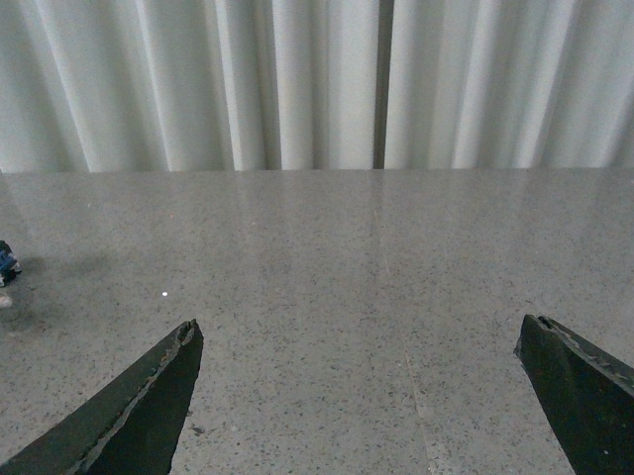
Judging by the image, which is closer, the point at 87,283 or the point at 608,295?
the point at 608,295

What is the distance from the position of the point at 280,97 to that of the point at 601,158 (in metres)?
0.547

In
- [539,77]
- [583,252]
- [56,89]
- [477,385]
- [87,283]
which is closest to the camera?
[477,385]

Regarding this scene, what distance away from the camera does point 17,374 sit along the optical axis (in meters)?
0.293

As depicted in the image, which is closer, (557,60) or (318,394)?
(318,394)

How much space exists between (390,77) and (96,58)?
1.538ft

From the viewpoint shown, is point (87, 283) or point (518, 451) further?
point (87, 283)

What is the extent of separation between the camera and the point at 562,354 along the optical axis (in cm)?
8.4

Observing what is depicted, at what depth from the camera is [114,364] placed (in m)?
0.300

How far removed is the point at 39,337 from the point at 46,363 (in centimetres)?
3.6

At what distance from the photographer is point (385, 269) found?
0.405 m

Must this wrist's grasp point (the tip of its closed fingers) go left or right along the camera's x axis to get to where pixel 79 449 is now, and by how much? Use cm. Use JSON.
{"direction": "left", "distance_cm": 4.4}

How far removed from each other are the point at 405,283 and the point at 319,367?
0.133 metres

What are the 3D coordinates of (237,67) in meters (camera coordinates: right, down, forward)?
(-0.125, -0.273, 0.613)

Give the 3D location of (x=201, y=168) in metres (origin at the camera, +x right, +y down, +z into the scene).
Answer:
(-0.211, -0.134, 0.717)

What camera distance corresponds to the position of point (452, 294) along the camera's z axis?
1.208 ft

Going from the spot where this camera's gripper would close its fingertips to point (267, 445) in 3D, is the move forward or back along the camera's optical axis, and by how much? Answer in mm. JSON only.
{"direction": "forward", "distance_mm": 143}

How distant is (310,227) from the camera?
48.8 cm

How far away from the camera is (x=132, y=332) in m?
0.330

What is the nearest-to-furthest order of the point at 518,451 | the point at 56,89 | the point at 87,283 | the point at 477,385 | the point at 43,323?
the point at 518,451
the point at 477,385
the point at 43,323
the point at 87,283
the point at 56,89

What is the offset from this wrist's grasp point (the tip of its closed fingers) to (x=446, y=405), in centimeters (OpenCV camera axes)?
(7.9, 8.8, 16.5)

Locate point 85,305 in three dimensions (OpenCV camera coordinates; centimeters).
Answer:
(-21.5, 5.8, 36.2)

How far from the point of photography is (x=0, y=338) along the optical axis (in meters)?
0.326

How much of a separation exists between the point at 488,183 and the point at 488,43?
0.207 meters

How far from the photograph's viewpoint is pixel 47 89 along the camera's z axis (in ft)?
2.193

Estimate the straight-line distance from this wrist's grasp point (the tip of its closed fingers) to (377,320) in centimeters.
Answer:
24.6

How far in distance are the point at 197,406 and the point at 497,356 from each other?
22.4 cm
